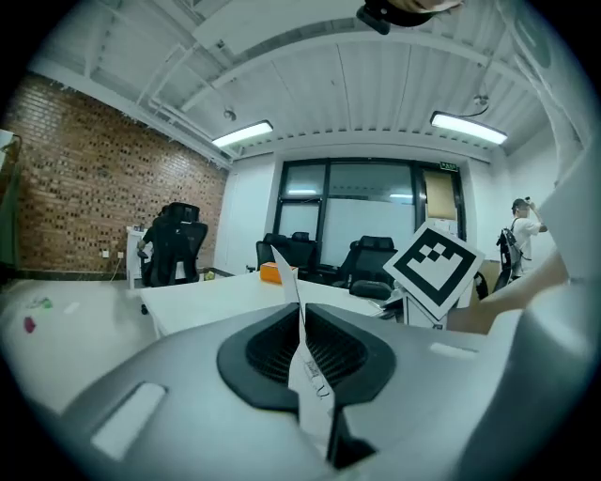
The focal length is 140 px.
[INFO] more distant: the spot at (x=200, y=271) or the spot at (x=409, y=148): the spot at (x=200, y=271)
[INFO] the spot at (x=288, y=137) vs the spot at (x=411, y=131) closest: the spot at (x=411, y=131)
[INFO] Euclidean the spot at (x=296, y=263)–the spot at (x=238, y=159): 2.7 m
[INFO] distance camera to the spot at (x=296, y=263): 2.2 m
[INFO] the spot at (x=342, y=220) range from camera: 2.4 m
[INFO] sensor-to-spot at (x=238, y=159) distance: 2.9 m
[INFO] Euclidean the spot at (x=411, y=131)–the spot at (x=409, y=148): 0.3 m
